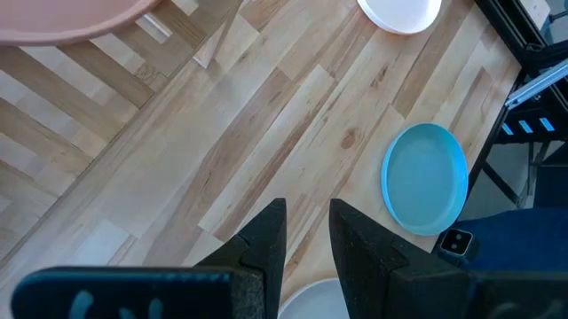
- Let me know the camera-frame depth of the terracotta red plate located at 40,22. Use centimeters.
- Roughly 15.9 centimetres
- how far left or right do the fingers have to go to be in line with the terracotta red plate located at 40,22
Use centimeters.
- 14.7 centimetres to the left
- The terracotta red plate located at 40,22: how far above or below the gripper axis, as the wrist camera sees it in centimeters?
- 7.4 centimetres up
